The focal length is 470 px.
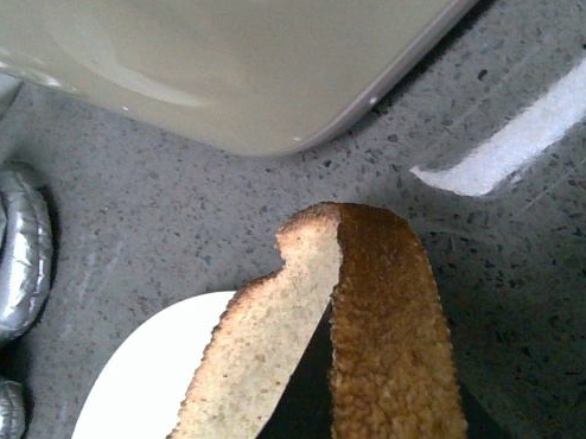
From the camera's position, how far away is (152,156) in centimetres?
21.9

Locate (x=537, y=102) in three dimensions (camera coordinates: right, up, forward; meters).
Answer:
(0.063, 0.030, 0.118)

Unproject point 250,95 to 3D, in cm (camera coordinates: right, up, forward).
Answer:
(-1.0, 2.9, 11.0)

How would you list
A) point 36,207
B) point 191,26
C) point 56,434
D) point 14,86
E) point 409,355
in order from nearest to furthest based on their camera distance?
point 409,355
point 191,26
point 56,434
point 36,207
point 14,86

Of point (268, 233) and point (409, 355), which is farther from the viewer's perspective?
point (268, 233)

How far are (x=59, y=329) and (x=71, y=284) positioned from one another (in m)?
0.024

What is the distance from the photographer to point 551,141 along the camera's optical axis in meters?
0.115

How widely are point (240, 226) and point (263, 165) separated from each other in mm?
24

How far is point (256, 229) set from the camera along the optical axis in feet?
0.565

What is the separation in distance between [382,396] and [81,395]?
20.9cm

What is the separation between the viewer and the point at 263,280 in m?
0.129

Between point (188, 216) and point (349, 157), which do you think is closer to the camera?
point (349, 157)

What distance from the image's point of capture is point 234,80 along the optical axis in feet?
0.342

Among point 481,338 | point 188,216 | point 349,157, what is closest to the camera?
point 481,338

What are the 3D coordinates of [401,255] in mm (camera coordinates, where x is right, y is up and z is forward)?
(19, -6, 81)

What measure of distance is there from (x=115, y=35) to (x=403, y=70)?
7.5 centimetres

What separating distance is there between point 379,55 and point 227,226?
9.2cm

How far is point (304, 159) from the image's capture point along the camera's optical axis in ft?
0.535

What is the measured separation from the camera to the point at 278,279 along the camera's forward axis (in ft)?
0.405

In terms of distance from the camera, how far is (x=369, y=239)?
0.276 ft

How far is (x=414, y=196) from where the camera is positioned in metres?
0.136

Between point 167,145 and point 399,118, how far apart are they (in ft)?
0.373

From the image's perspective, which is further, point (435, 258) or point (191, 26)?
point (435, 258)
